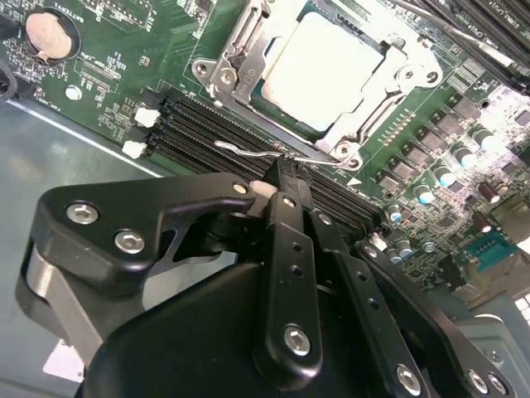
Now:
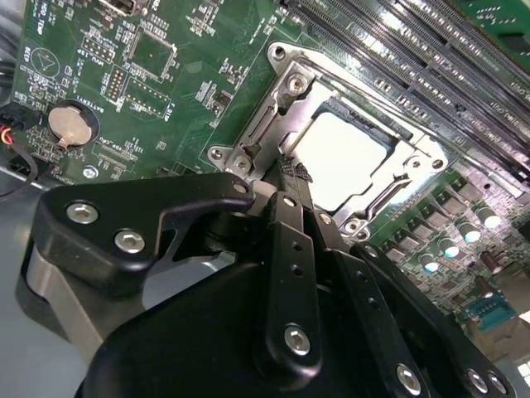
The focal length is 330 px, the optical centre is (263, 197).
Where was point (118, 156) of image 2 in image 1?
[100, 74]
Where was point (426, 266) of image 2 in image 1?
[421, 196]
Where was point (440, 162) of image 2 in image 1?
[435, 75]
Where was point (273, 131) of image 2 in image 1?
[258, 37]
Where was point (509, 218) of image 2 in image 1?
[509, 142]
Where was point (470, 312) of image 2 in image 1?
[468, 253]
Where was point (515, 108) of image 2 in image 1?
[516, 6]
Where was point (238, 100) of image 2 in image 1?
[222, 5]
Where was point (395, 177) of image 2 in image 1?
[387, 93]
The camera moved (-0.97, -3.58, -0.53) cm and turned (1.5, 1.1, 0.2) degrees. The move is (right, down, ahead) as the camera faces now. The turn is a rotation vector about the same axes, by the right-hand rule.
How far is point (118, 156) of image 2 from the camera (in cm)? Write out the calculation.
Same point in image 1: (100, 74)
Lens distortion: small
With the camera's turn undone = (100, 74) rotated by (-1.5, -1.1, -0.2) degrees = (93, 83)
Parallax in y = 83 - 156 = -73 px
Pixels from centre = 83 - 197 = -114 px
Depth = (focal length * move down - pixels from centre * move ahead) / parallax = (330 * (-3.58) - (-114) * (-0.53)) / (-73) = (-1181.4 - 60.42) / (-73) = -1241.82 / (-73) = 17.0 cm
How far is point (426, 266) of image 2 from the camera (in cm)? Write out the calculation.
Same point in image 1: (421, 196)
Lens distortion: small
With the camera's turn undone = (421, 196) rotated by (-1.5, -1.1, -0.2) degrees = (413, 204)
Parallax in y = 204 - 266 = -62 px
Pixels from centre = 204 - 197 = 7 px
Depth = (focal length * move down - pixels from centre * move ahead) / parallax = (330 * (-3.58) - 7 * (-0.53)) / (-62) = (-1181.4 - (-3.71)) / (-62) = -1177.69 / (-62) = 19.0 cm
